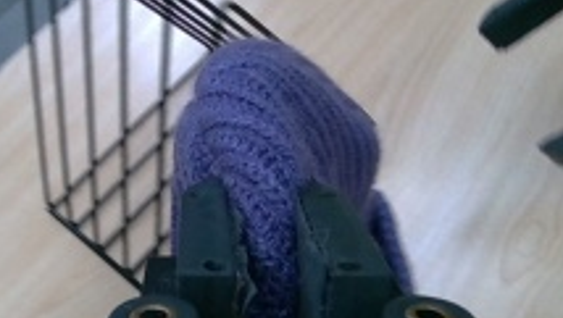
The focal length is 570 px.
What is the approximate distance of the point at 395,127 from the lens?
412 mm

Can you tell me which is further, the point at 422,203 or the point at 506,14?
the point at 422,203

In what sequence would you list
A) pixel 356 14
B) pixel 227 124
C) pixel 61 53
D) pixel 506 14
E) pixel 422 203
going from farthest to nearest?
pixel 61 53
pixel 356 14
pixel 422 203
pixel 506 14
pixel 227 124

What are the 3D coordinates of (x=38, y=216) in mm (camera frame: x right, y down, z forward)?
(-185, 44, 412)

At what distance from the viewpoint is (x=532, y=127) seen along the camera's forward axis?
396 mm

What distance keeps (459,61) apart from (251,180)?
0.369 metres

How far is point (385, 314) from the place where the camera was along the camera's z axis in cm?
7.4

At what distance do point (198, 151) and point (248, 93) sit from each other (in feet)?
0.052

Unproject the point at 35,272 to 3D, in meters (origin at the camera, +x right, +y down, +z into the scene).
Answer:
(-0.175, 0.080, 0.383)

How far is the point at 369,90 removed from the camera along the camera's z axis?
0.436 m

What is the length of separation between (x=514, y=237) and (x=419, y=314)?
0.990 ft

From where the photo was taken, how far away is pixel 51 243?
0.395 meters

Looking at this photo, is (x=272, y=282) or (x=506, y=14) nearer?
(x=272, y=282)

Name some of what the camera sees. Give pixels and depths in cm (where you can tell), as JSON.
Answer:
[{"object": "wire rack", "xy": [103, 88]}, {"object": "beanie", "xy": [274, 143], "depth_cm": 10.7}]

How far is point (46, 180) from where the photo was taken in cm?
42.2

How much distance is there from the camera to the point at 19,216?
0.415 metres

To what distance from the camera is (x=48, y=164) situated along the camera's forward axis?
0.442 metres

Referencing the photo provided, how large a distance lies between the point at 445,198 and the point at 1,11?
1.610m
